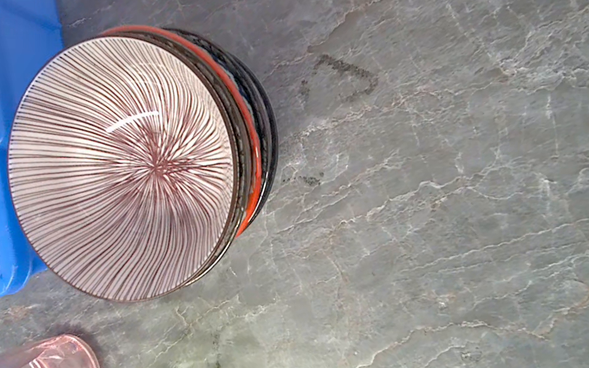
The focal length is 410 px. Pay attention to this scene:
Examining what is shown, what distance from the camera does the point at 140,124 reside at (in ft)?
0.646

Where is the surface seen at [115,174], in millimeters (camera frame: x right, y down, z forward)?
(-93, -5, 205)

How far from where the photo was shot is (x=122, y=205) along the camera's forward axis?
0.680 feet

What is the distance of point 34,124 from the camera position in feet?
0.607

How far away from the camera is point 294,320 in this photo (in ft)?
0.949

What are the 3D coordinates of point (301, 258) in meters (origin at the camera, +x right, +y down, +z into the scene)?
(0.003, 0.047, 0.286)

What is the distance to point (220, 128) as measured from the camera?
0.567ft

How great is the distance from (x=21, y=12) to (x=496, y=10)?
11.85 inches

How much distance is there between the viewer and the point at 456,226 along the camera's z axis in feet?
0.889

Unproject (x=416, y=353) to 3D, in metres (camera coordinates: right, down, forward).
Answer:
(0.075, 0.100, 0.278)

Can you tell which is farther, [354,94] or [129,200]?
[354,94]

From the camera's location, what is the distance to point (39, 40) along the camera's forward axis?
0.271 meters

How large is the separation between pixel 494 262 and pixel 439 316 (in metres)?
0.044

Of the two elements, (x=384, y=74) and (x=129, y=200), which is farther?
(x=384, y=74)

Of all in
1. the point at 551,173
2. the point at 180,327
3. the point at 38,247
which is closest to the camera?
the point at 38,247

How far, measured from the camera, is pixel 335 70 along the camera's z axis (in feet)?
0.909

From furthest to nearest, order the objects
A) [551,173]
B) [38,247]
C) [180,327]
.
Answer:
[180,327]
[551,173]
[38,247]

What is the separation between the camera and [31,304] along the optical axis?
0.324m

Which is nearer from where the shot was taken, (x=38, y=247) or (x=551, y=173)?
(x=38, y=247)

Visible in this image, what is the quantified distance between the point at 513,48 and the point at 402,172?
9.1 centimetres

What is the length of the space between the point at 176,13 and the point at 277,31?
7.7 cm

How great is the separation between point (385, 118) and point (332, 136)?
3.5 centimetres

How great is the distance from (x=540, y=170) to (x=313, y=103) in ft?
0.450
